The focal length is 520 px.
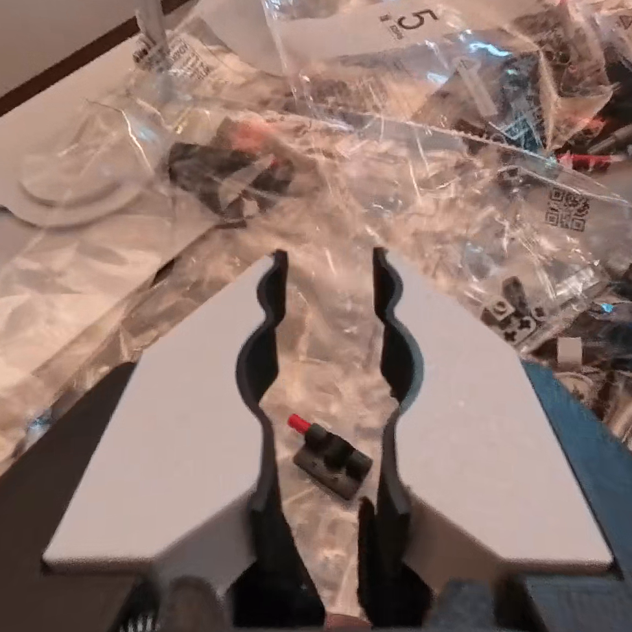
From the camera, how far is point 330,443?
0.583 feet

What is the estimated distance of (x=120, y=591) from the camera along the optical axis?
6.1 cm

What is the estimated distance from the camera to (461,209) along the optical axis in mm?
214

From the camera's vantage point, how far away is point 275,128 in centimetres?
25.0

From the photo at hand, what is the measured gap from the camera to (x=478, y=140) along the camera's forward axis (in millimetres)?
222

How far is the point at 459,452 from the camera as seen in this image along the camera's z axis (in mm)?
76
